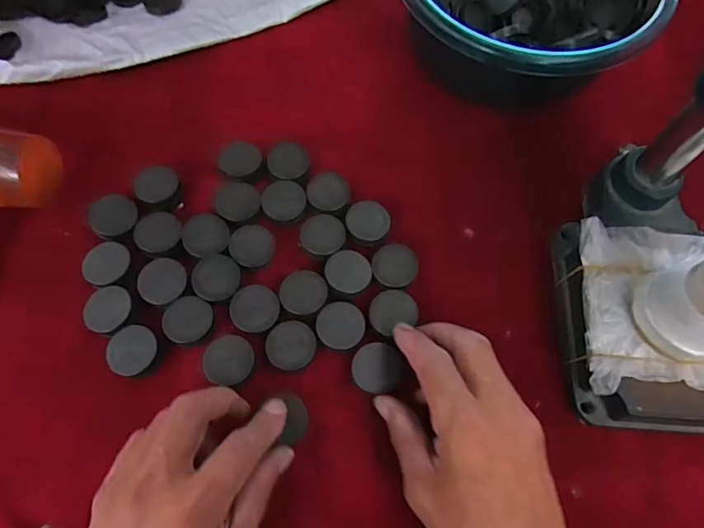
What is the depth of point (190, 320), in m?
0.319
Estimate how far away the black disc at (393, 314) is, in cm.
32.8
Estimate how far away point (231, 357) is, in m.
0.310
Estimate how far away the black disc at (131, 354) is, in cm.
31.3
